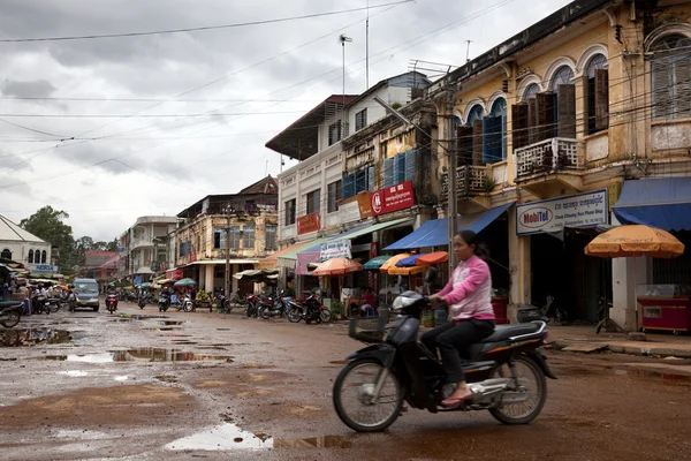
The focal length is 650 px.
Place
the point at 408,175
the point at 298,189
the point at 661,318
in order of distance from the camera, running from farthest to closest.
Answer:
the point at 298,189 → the point at 408,175 → the point at 661,318

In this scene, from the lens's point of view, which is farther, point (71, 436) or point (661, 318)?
point (661, 318)

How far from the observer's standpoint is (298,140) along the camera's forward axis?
4072 centimetres

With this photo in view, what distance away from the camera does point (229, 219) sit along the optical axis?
2233 inches

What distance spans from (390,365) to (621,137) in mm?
13461

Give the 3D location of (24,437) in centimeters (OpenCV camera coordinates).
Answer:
(-259, 167, 528)

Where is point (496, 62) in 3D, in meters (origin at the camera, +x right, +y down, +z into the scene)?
(4.94, -5.47, 21.33)

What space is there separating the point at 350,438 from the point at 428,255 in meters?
16.5

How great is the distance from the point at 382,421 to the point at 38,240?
76.0 meters

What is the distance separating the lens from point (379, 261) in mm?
25328

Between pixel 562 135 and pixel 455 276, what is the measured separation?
14.0 m

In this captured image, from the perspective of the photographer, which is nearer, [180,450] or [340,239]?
[180,450]

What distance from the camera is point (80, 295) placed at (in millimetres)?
36062

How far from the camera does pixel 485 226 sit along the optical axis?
20531mm

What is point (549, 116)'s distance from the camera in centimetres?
1928

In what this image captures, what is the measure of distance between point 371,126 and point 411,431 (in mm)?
25498

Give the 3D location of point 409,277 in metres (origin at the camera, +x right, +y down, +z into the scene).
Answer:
(2.52, 1.84, 25.78)

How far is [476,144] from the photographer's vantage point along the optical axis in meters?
22.9

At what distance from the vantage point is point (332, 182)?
3550cm

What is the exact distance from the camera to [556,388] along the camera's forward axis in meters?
7.97

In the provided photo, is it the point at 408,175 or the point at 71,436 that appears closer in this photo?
the point at 71,436

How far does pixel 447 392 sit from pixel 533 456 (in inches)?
41.0

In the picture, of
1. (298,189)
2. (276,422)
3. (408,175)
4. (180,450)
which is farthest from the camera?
(298,189)
